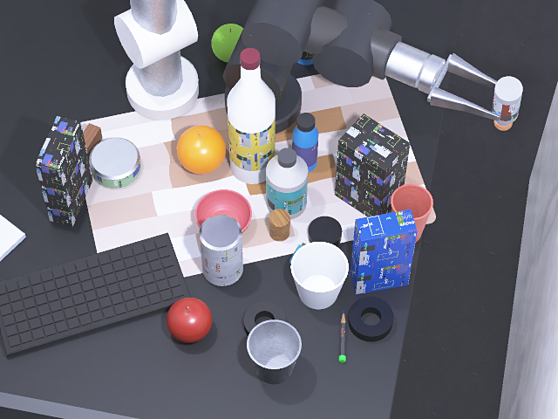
**Question:** Along the viewing direction, how far away is the cylinder at pixel [325, 230] (cm)? Just the number.
**Answer:** 228

**Question:** Please determine whether the bottle at pixel [251, 121] is closer to the camera than point [501, 24].
**Answer:** yes

**Question:** Along the viewing direction, how far away is point [118, 247] (cm)? Just the number.
**Answer:** 228

**Question:** Quick one: depth of point [330, 218] (cm)? Just the number.
**Answer:** 230

**Question:** How far does the box at pixel [64, 170] lie from the point of view of this shot (cm)? Just the number.
**Answer:** 219

**Question:** Guess how far point [343, 270] is from the lens. Measure in cm. Just the number.
**Answer:** 220

